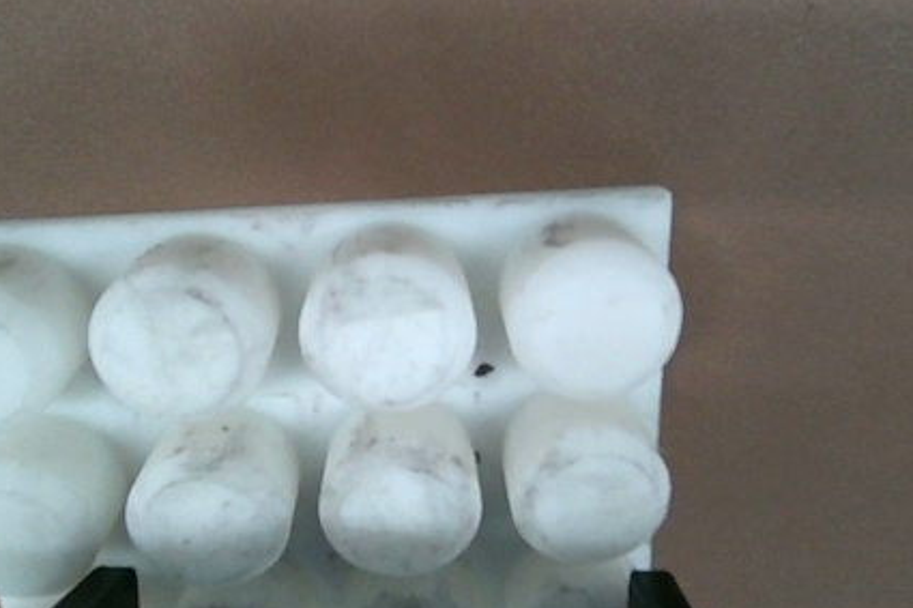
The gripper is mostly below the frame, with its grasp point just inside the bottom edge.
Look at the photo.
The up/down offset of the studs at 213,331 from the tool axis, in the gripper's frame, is 2.2 in up.
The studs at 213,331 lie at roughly 4.9 in from the camera.
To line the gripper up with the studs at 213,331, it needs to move 0.9 in left.
